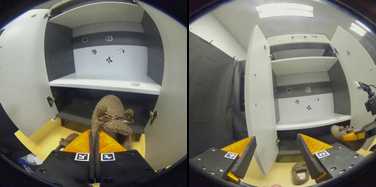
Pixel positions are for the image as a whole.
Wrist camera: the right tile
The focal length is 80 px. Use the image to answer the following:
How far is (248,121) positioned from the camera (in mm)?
172

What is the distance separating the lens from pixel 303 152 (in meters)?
0.09

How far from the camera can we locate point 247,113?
0.17 m

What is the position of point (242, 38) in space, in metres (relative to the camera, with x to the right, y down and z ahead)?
(-1.102, -1.860, 1.720)

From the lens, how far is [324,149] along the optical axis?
0.08 meters

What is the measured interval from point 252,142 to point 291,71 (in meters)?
0.68

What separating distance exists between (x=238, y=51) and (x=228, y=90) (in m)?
1.59

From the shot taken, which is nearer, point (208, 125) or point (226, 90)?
point (208, 125)

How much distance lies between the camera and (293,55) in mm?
667

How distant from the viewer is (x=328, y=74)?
2.329 ft

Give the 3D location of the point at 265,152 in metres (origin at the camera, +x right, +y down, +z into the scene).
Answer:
(-0.051, 0.223, 0.203)

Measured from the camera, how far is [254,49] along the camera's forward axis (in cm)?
22.5

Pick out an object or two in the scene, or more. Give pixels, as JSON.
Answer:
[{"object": "pale wooden floor", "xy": [280, 172]}]

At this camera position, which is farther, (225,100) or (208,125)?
(225,100)

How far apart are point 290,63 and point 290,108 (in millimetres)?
419

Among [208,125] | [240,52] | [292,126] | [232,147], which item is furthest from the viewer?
[240,52]

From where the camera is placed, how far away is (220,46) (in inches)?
43.36

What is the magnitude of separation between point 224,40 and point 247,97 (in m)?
2.17
